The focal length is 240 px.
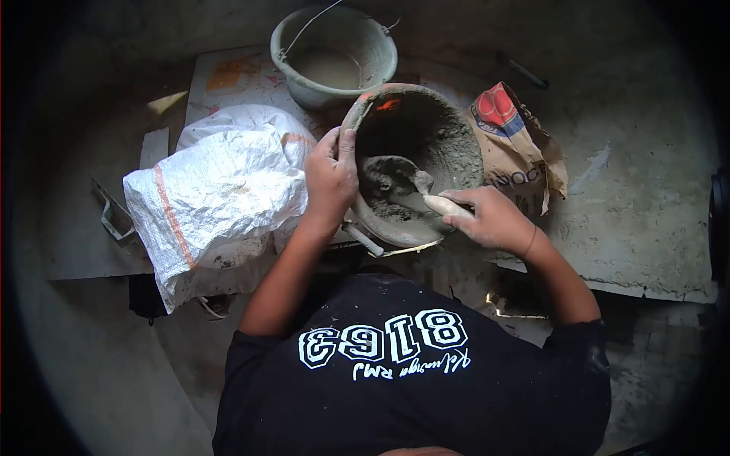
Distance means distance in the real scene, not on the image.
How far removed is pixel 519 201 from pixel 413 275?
3.235 ft

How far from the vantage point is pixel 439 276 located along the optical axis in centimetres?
162.9

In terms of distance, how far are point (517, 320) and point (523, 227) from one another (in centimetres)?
197.6

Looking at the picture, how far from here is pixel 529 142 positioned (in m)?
0.408

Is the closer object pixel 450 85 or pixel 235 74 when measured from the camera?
pixel 235 74

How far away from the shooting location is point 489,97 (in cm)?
46.7

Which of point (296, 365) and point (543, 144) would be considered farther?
point (543, 144)

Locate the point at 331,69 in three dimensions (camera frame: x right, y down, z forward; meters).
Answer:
(-0.085, -0.361, 0.442)

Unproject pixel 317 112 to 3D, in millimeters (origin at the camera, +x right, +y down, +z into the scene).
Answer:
(-113, -255, 467)

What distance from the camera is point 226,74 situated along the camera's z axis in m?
0.396

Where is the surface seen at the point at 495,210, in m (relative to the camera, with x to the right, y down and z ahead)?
(0.158, -0.021, 0.262)

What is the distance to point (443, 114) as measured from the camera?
1.348 ft

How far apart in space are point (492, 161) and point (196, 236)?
617 millimetres

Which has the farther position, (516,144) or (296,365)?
(516,144)

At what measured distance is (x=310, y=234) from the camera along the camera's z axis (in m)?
0.308

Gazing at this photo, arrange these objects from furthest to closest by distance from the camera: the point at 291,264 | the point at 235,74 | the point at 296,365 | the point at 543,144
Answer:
the point at 543,144
the point at 235,74
the point at 291,264
the point at 296,365

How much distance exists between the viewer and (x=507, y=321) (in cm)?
166.2

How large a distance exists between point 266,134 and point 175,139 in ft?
0.913

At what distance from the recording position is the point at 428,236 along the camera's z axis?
0.382m

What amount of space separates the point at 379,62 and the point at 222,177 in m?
0.375

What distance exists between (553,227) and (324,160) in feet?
2.927

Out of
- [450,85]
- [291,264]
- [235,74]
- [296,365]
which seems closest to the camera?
[296,365]

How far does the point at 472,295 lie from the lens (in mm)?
1797
